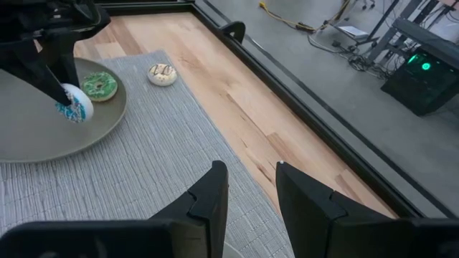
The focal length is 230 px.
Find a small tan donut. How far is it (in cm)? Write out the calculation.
Position in the image: (161, 72)
Endpoints: (148, 74), (176, 74)
Size in pixels = 176 - 148 = 28 px
True size ~ 4.9 cm
Depth = focal length * true size / size in pixels = 230 * 4.9 / 28 = 40.2 cm
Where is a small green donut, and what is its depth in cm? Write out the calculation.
Position in the image: (99, 85)
Endpoints: (89, 75), (111, 97)
Size in pixels = sqrt((111 - 89)**2 + (97 - 75)**2) = 31 px
True size ~ 4.9 cm
Depth = focal length * true size / size in pixels = 230 * 4.9 / 31 = 36.4 cm
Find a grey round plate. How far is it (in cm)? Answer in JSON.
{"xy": [40, 137], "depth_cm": 29.1}
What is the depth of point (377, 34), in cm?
286.0
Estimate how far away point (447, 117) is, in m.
2.464
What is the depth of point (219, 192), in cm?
7.6
